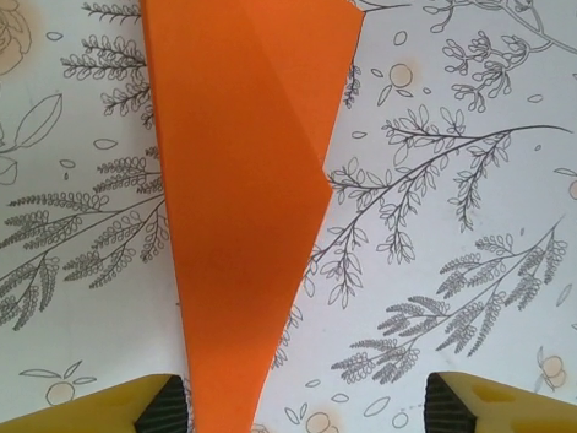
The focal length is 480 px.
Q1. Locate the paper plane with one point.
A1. 245,206

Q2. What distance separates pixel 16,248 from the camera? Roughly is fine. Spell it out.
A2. one hundred fifty millimetres

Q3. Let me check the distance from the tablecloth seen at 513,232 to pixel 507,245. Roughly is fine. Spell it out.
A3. six millimetres

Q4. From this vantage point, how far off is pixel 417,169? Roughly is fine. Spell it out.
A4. one hundred seventy-eight millimetres

